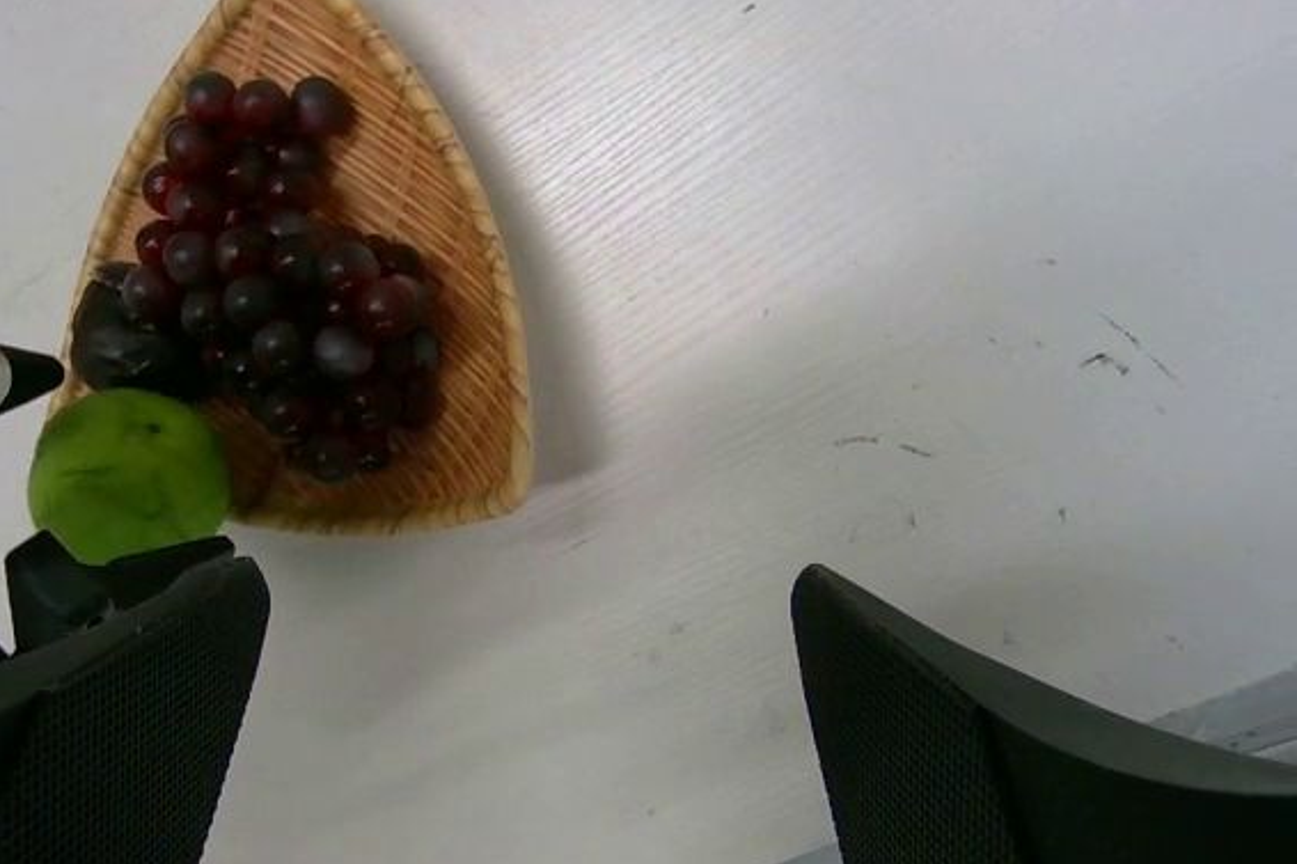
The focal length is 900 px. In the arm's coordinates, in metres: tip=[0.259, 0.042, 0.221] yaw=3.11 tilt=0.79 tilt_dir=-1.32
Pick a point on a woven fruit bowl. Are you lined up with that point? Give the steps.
Woven fruit bowl: at (285, 24)
Where the gripper would land if it went straight down: (694, 455)
Error right in the picture ≈ -0.154 m
Error up in the picture ≈ 0.160 m
Picture right, in the arm's axes = (cos(yaw), sin(yaw)) = (cos(3.11), sin(3.11)) = (-1.000, 0.032)
Picture up, in the arm's axes = (-sin(yaw), cos(yaw)) = (-0.032, -1.000)
Move = error right · picture right + error up · picture up = -0.154 · (-1.000, 0.032) + 0.160 · (-0.032, -1.000) = (0.149, -0.165) m
Goal = tip + move = (0.259, 0.042) + (0.149, -0.165) = (0.408, -0.123) m
Length of the move = √(0.149² + (-0.165)²) = 0.222 m
Lined up (within 0.02 m)? 0.222 ≥ 0.02, so no
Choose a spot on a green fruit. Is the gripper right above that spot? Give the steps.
Green fruit: at (129, 480)
Where the gripper would land if it went straight down: (694, 455)
Error right in the picture ≈ -0.179 m
Error up in the picture ≈ -0.006 m
Picture right, in the arm's axes = (cos(yaw), sin(yaw)) = (cos(3.11), sin(3.11)) = (-1.000, 0.032)
Picture up, in the arm's axes = (-sin(yaw), cos(yaw)) = (-0.032, -1.000)
Move = error right · picture right + error up · picture up = -0.179 · (-1.000, 0.032) + (-0.006) · (-0.032, -1.000) = (0.179, 0.000) m
Goal = tip + move = (0.259, 0.042) + (0.179, 0.000) = (0.438, 0.042) m
Length of the move = √(0.179² + 0.000²) = 0.179 m
Lined up (within 0.02 m)? 0.179 ≥ 0.02, so no
